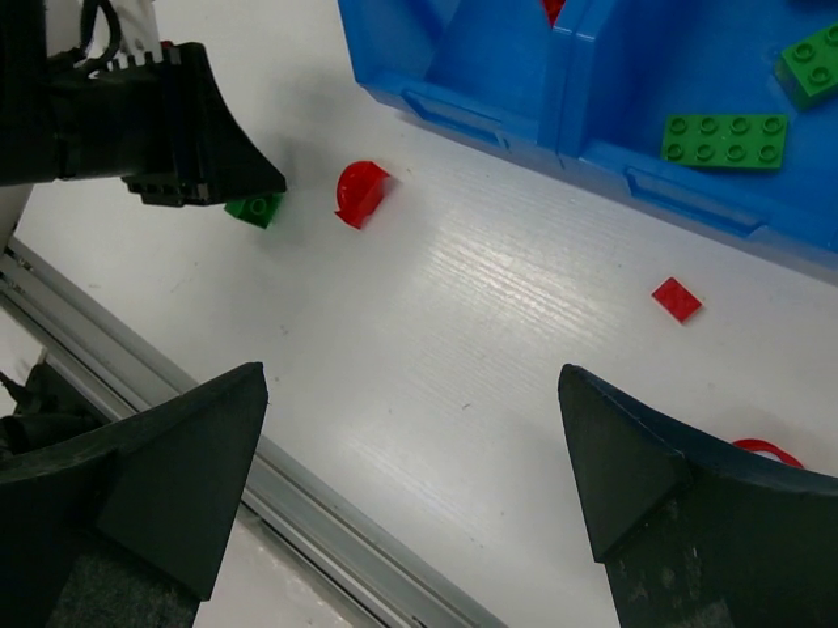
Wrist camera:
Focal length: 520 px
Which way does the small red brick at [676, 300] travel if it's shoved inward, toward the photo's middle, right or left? left
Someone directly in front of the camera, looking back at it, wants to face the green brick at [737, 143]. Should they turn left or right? left
